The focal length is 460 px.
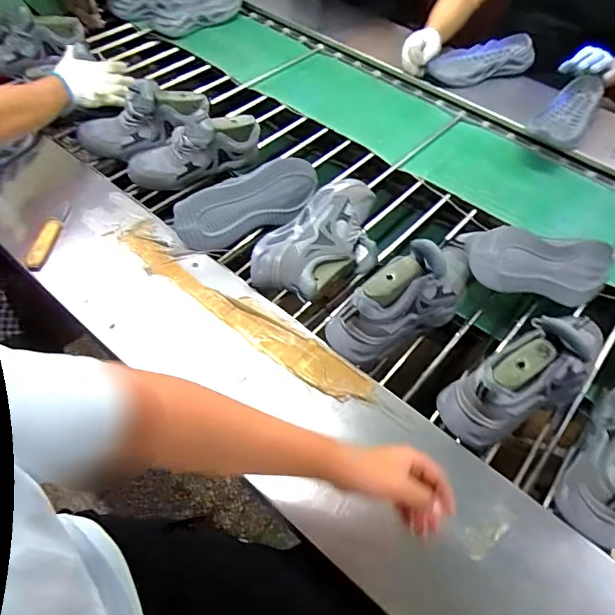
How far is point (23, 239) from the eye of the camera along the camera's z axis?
37.65 inches

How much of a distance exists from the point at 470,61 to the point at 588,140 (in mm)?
369

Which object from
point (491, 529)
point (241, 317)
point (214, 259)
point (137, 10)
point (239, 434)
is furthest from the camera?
point (137, 10)

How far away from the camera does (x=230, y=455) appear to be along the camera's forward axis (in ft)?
1.55

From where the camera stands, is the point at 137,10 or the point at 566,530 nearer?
the point at 566,530

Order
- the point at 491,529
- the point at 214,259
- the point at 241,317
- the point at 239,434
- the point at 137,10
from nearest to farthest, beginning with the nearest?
the point at 239,434
the point at 491,529
the point at 241,317
the point at 214,259
the point at 137,10

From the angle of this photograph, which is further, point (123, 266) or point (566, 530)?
point (123, 266)

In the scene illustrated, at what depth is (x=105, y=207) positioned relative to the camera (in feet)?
2.93

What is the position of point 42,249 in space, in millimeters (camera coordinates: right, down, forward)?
(-466, -102, 802)

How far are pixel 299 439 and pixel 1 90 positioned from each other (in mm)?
813

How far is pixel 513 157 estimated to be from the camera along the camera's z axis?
3.593 feet

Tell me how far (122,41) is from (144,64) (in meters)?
0.08

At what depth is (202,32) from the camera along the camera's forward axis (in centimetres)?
127.6

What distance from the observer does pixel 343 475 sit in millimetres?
471

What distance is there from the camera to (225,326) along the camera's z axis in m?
0.75

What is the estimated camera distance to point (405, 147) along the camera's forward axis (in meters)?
1.21

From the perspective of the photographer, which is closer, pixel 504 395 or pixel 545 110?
pixel 504 395

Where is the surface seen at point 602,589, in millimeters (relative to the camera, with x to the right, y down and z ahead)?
(361, 345, 558)

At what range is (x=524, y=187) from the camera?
104.5 cm

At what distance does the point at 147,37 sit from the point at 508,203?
41.37 inches

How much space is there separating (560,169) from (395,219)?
1.494 ft

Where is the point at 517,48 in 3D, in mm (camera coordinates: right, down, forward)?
(572, -706, 1242)

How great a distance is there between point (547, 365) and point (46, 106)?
0.96 metres
